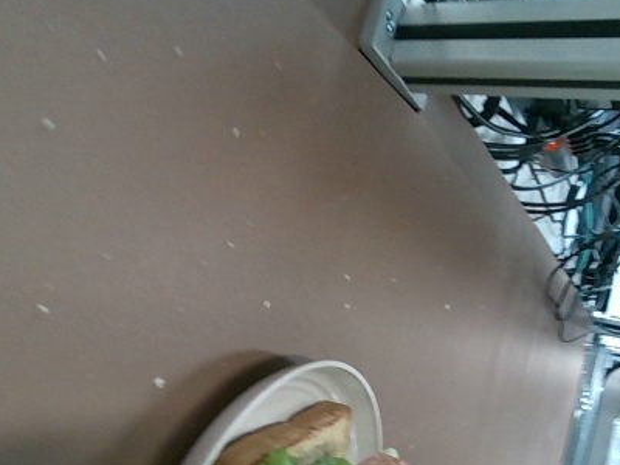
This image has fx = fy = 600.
Taking depth into account, the spot at [358, 216] and the spot at [130, 11] are 19 centimeters apart.
The photo places the spot at [130, 11] at a depth of 22 centimeters.
Depth comparison of the spot at [112, 340] and the spot at [284, 352]: the farther is the spot at [284, 352].
